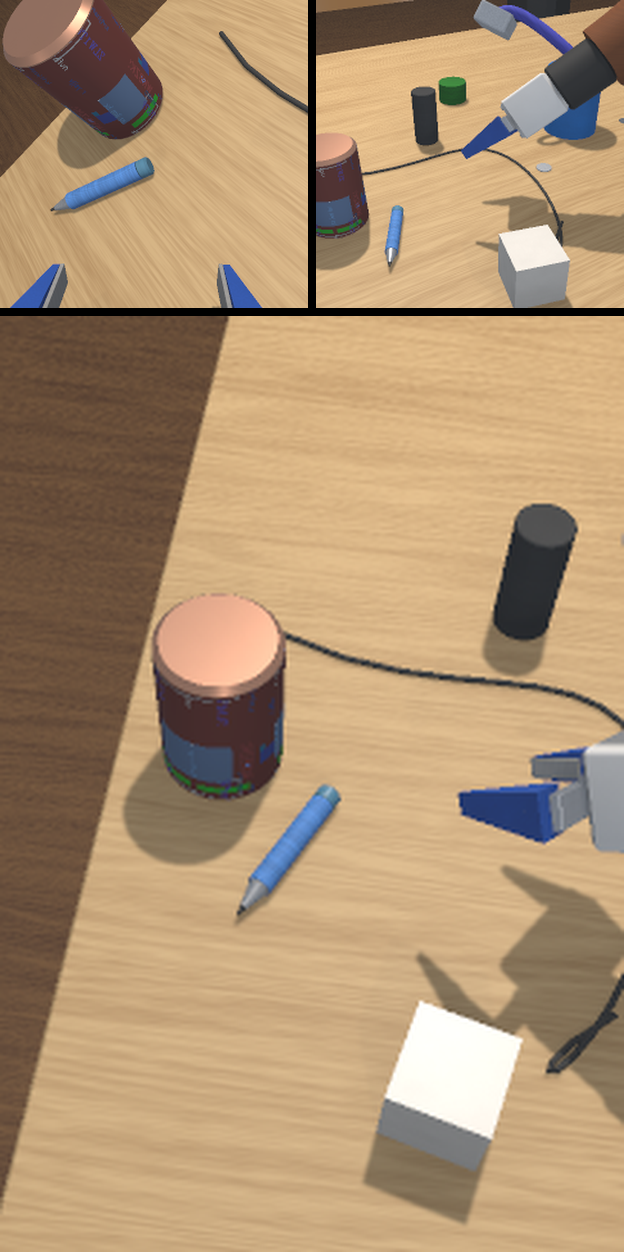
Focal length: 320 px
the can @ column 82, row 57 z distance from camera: 201 mm
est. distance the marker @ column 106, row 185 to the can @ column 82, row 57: 100 mm
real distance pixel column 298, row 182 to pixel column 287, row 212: 21 mm
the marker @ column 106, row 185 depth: 253 mm
